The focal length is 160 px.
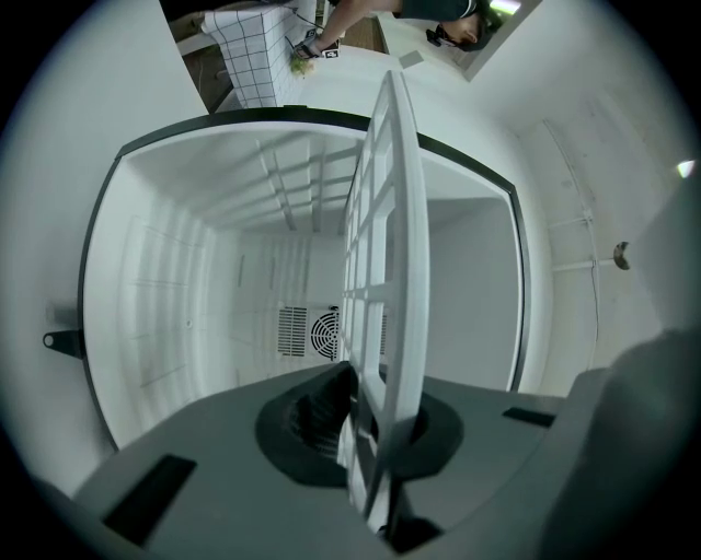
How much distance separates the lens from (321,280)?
0.957 ft

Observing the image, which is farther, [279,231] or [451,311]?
[279,231]

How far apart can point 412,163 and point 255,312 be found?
307 millimetres

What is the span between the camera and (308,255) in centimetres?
29.0

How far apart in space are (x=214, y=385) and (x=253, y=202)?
1.136ft

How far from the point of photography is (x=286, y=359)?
0.273m

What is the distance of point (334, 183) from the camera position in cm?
15.1

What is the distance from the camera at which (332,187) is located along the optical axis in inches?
6.23

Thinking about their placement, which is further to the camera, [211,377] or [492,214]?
[211,377]

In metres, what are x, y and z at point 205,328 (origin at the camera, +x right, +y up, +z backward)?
(-0.272, -0.088, -0.244)

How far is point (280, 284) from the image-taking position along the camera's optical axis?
0.280 m

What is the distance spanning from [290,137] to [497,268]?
0.738ft

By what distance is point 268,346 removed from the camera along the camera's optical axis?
0.884 feet

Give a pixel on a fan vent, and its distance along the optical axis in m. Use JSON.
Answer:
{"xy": [323, 329], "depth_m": 0.287}

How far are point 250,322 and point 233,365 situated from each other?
96 mm

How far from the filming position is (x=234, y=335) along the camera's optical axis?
0.850ft

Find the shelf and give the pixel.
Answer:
[383, 220]

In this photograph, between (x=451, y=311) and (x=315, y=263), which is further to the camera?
(x=315, y=263)

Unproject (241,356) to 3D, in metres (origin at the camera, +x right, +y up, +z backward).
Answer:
(-0.203, -0.138, -0.259)
